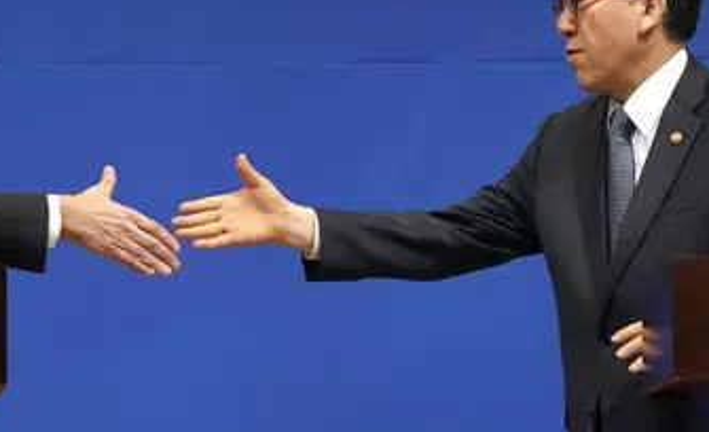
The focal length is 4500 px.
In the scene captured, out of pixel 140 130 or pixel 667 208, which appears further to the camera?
pixel 140 130

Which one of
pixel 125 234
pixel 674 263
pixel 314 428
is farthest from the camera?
pixel 314 428

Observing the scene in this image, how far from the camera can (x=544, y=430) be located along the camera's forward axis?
9207 millimetres

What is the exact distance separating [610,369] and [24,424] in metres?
2.69

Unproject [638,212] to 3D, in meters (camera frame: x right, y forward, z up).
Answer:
(0.43, 6.82, 0.00)

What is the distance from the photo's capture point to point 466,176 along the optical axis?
9308mm

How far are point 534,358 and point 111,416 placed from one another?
2.88ft

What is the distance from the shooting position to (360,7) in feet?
30.6

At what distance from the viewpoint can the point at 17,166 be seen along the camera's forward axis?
9.31 meters

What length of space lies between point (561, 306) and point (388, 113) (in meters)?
2.32

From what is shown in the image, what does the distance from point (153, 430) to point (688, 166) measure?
2.59 metres

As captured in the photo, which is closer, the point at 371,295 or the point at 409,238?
the point at 409,238

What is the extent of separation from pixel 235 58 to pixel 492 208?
1.70 m

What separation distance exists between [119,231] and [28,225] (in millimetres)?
219

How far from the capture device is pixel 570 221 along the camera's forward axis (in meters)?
7.13

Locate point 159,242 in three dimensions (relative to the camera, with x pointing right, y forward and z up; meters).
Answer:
(-0.30, 6.86, -0.04)

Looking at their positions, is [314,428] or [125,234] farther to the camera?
[314,428]

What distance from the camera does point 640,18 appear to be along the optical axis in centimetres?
734

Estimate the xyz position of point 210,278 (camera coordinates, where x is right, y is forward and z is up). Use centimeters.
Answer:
(-30, 927, -13)

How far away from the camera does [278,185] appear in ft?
30.2

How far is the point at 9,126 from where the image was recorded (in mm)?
9329

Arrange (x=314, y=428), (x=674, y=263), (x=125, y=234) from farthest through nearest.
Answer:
1. (x=314, y=428)
2. (x=125, y=234)
3. (x=674, y=263)

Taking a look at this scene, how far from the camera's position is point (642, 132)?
710cm
